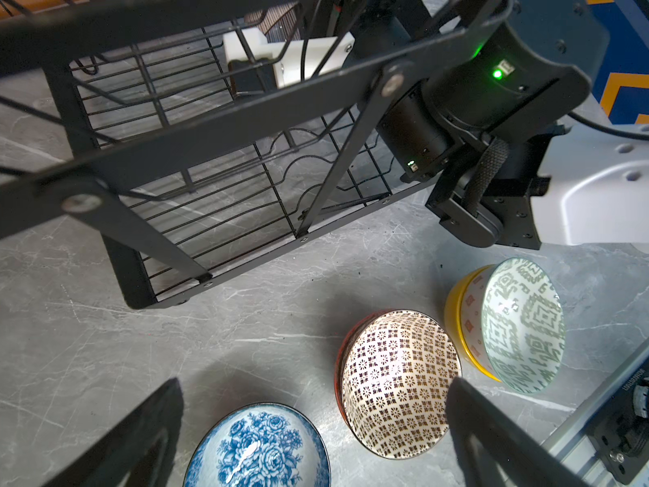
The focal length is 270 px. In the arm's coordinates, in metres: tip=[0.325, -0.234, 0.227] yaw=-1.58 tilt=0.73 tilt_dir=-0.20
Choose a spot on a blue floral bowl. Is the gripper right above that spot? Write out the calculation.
Blue floral bowl: at (262, 449)
Where the gripper would land: (281, 338)
Gap right in the picture ≈ -0.015 m
Gap up in the picture ≈ -0.095 m
Picture right, in the arm's axes = (cos(yaw), sin(yaw)) = (cos(-1.58), sin(-1.58)) = (-0.009, -1.000)
Picture up, in the arm's axes = (-sin(yaw), cos(yaw)) = (1.000, -0.009)
Move = gap right × picture right + gap up × picture up = -0.015 × (-0.009, -1.000) + (-0.095) × (1.000, -0.009) = (-0.095, 0.016) m
Goal = tip + move = (0.325, -0.234) + (-0.095, 0.016) = (0.230, -0.218) m
Length of the move = √((-0.095)² + 0.016²) = 0.096 m
Lined up (within 0.02 m)? 0.096 ≥ 0.02, so no
